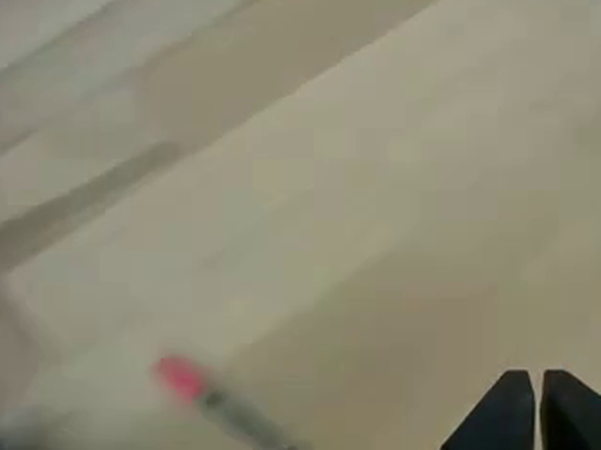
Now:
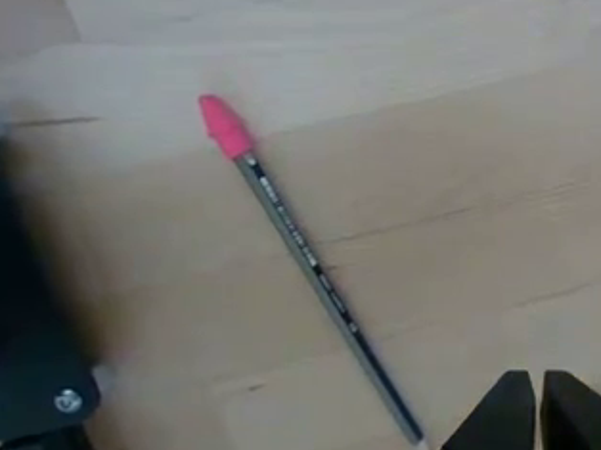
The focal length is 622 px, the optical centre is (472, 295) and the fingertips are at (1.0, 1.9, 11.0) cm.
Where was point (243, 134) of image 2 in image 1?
[199, 375]
